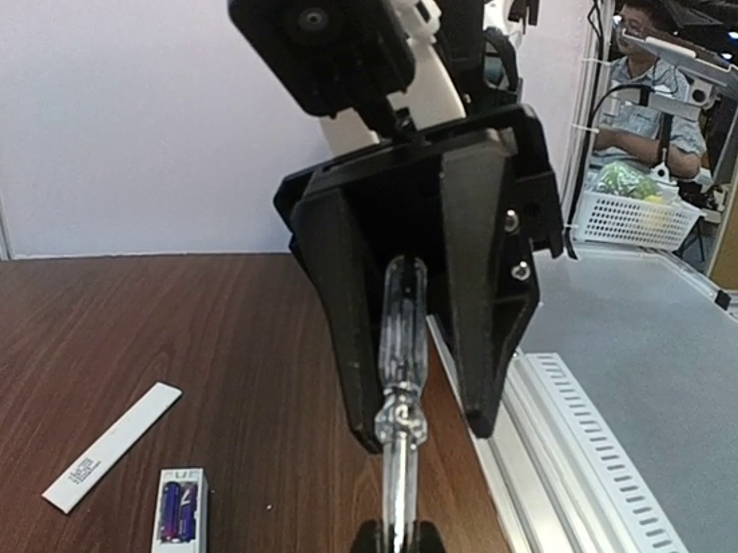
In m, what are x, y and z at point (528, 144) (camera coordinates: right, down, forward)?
(0.054, -0.045, 0.143)

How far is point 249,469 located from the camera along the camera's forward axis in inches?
11.66

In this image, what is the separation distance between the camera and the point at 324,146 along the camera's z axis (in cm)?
65.2

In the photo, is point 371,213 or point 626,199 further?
point 626,199

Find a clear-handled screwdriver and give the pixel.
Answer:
(399, 361)

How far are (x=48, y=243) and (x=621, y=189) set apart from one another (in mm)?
1095

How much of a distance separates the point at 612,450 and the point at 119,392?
17.06 inches

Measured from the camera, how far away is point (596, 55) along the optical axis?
592mm

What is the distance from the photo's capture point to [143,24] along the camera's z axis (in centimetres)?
55.4

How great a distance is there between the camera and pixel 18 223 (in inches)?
25.69

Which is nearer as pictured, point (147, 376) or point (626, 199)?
point (147, 376)

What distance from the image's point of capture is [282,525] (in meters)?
0.255

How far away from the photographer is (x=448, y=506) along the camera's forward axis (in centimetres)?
27.4

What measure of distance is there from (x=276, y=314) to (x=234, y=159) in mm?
288

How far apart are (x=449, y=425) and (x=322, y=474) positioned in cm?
11.4

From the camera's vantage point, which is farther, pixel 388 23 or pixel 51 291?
pixel 51 291

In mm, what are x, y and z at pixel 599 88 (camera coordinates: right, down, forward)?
(364, -308, 616)

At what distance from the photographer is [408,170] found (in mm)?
139
